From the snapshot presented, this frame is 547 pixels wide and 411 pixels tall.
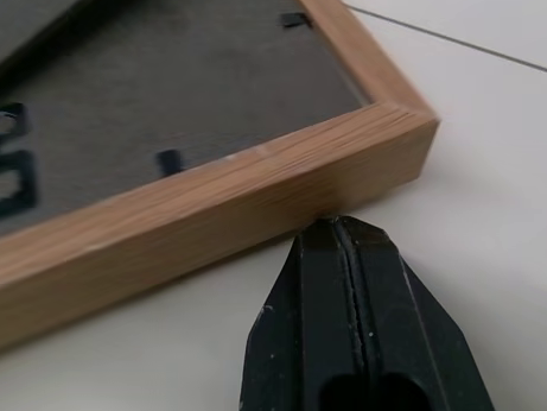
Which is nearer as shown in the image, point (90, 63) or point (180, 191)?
point (180, 191)

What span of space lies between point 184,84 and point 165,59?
0.034 feet

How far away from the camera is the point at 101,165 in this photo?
9.3cm

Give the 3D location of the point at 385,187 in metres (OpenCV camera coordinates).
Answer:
(0.023, -0.004, 0.094)

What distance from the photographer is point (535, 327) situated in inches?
3.40

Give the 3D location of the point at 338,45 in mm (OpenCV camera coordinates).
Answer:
(14, -35, 101)

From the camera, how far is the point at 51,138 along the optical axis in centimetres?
10.0

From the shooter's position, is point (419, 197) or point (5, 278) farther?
point (419, 197)

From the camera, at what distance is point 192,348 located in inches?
3.58

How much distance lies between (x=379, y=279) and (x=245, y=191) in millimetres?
26

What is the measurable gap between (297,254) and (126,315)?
0.134 ft

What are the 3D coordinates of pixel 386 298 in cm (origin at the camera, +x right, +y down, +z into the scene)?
(1.6, 1.3, 6.5)

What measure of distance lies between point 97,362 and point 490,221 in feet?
0.278

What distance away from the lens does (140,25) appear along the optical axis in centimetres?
11.6

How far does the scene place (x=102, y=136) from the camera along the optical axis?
0.098 meters

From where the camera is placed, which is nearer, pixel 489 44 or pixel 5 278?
pixel 5 278

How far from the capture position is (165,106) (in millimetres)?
101

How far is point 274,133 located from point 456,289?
0.047 metres

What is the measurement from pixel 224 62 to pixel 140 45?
22 mm

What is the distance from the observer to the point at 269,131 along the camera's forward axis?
93 mm

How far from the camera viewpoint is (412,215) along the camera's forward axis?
4.02 inches
